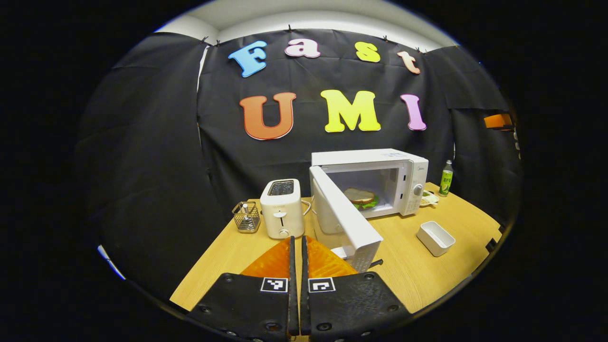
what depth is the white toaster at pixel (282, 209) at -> around 41.4 centimeters
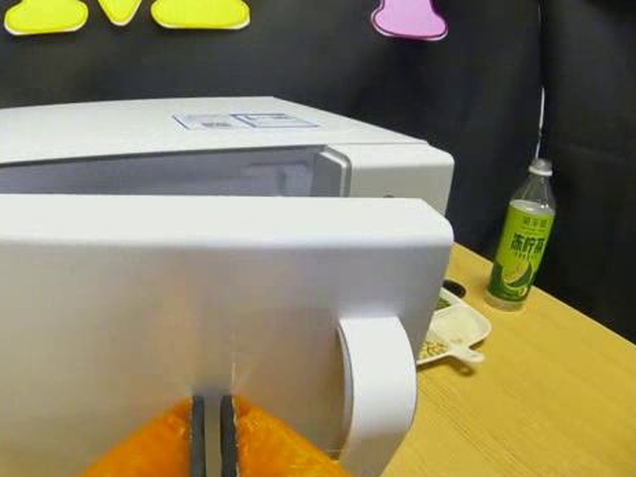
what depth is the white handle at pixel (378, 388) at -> around 12.9 centimeters
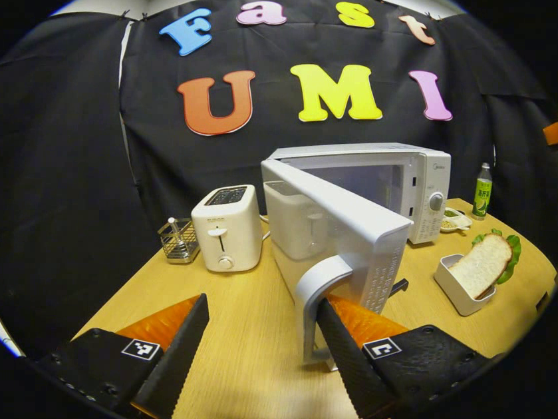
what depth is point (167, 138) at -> around 72.0 centimeters
